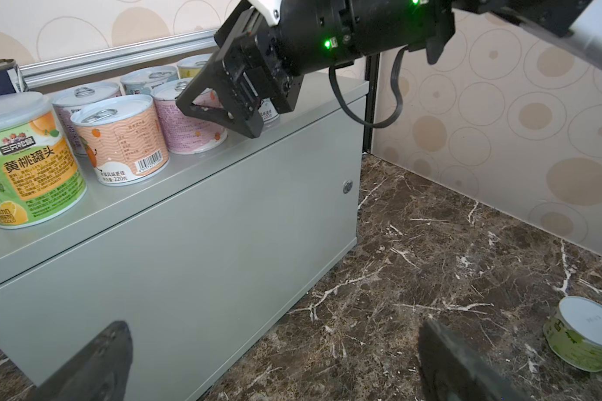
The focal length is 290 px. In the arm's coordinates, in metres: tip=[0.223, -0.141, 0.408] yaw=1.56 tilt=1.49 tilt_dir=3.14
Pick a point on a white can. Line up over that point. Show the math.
White can: at (77, 97)
Going straight down, the gripper lands: below the image
Gap right in the image ≈ -0.228 m
Gap up in the image ≈ 0.282 m
Image right, in the arm's axes = (cos(yaw), sin(yaw)) = (cos(1.56), sin(1.56)) = (0.011, 1.000)
Image up, in the arm's axes = (-sin(yaw), cos(yaw)) = (-1.000, 0.011)
Move = gap right · image right + gap up · image up = -0.228 · (0.011, 1.000) + 0.282 · (-1.000, 0.011) = (-0.285, -0.225) m
Target = tip + move = (0.223, -0.141) + (-0.285, -0.225) = (-0.062, -0.366) m
Length of the move = √((-0.285)² + (-0.225)²) = 0.363 m
Lined up already (within 0.02 m)? 0.363 ≥ 0.02, so no
